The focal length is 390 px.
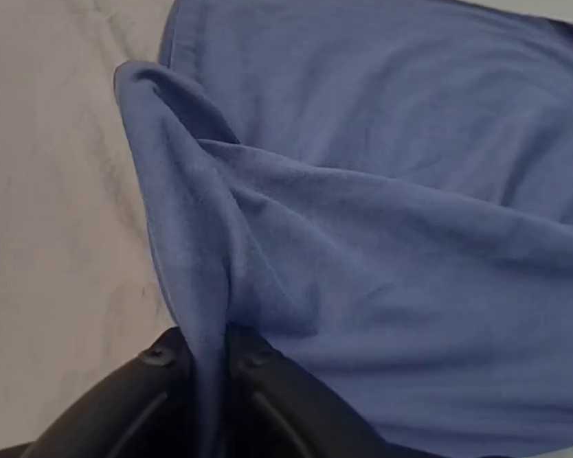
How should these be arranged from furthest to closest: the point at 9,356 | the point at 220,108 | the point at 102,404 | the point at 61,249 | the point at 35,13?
the point at 35,13, the point at 220,108, the point at 61,249, the point at 9,356, the point at 102,404

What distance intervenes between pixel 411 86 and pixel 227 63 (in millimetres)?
123

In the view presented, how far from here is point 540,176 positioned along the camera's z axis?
0.212 meters

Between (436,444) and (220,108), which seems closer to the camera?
(436,444)

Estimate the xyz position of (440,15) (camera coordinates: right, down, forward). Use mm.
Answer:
(148, -184, 304)

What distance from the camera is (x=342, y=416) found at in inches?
2.96

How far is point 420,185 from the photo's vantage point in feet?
0.639

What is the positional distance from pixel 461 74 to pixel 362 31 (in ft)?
0.270

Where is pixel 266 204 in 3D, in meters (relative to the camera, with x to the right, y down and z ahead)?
(-0.009, -0.010, 0.169)

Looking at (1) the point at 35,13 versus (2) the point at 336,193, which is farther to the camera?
(1) the point at 35,13

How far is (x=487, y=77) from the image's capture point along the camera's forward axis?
0.858 feet

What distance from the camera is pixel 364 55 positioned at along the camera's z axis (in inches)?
9.93

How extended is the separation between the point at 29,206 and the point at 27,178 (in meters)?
0.019

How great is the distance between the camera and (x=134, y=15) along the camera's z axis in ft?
0.825

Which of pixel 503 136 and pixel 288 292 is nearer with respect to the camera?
pixel 288 292

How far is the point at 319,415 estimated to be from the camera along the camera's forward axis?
0.075 m

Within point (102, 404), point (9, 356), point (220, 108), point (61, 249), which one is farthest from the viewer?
point (220, 108)

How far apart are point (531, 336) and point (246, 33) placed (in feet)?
0.832

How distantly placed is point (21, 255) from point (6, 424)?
3.12 inches

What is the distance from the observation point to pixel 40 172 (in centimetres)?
17.6

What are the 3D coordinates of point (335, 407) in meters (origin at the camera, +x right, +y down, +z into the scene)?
(0.011, 0.038, 0.078)

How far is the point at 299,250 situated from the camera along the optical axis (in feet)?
0.539

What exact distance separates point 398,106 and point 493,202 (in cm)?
8.2
